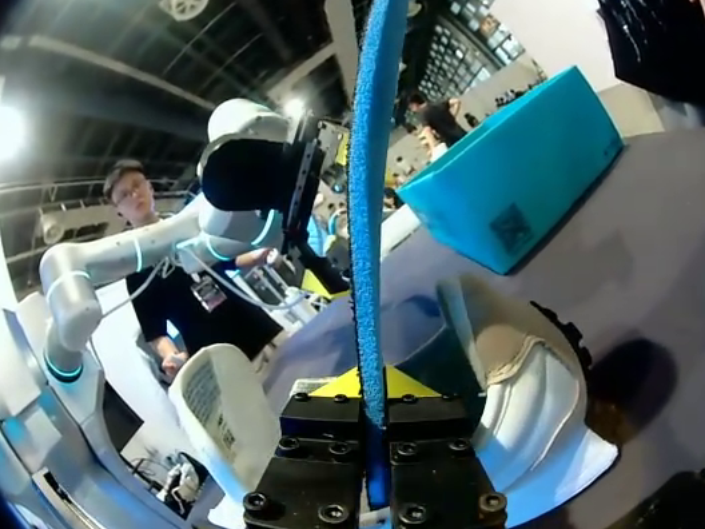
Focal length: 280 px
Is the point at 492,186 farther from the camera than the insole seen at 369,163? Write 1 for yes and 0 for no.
1
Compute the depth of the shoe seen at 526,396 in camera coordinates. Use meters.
It's 0.069 meters away.
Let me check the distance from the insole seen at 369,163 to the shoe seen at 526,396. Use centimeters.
They're about 8.3 centimeters apart.
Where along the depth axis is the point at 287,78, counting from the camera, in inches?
209.5 inches, roughly.
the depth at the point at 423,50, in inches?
Its depth is about 237.0 inches.
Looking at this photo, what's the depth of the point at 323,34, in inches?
Its depth is about 181.5 inches.
